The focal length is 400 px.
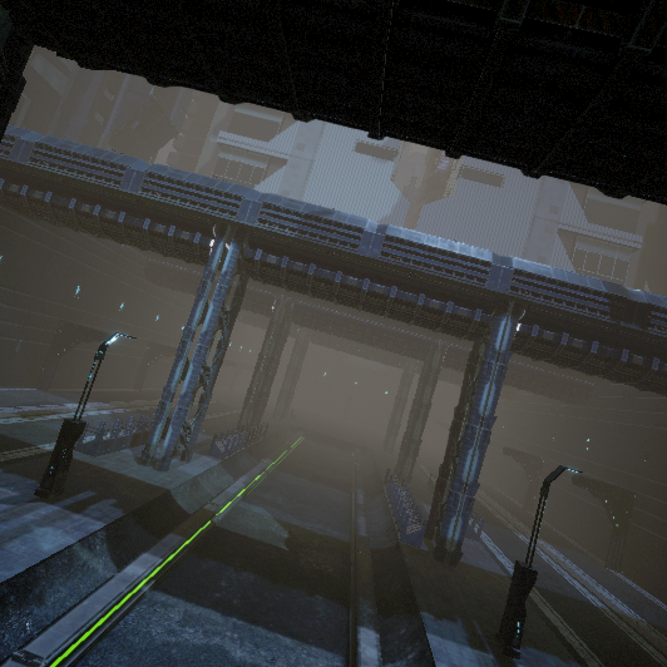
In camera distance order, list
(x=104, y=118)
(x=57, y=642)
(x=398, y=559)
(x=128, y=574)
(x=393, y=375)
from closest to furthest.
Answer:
(x=57, y=642) < (x=128, y=574) < (x=398, y=559) < (x=104, y=118) < (x=393, y=375)

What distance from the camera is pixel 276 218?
1899 centimetres

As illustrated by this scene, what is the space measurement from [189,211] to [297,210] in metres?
5.24

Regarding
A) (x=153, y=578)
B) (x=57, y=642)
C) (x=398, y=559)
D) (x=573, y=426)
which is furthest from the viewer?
(x=573, y=426)

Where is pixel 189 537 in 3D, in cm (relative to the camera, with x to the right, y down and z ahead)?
(-500, 708, 1390)

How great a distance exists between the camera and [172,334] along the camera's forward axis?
44424 millimetres

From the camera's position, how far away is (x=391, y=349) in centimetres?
3411

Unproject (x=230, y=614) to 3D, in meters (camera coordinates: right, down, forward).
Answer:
(-2.97, 8.07, 11.43)

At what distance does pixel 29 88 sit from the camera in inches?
1455

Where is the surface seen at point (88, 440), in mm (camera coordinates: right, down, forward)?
(-11994, 5242, 19634)

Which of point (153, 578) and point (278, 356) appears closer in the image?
point (153, 578)

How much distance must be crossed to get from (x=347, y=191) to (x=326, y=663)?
43749 mm

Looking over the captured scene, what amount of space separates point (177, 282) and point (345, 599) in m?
28.9

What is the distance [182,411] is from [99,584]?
27.2 feet

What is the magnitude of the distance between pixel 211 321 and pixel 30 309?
14.7m

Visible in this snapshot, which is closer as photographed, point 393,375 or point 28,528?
point 28,528

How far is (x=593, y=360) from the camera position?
1818cm

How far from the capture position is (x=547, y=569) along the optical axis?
20.5 metres

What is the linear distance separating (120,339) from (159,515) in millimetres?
24118

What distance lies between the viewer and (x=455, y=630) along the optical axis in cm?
1202

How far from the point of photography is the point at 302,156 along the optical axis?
155 ft

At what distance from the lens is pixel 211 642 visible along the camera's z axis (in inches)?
399
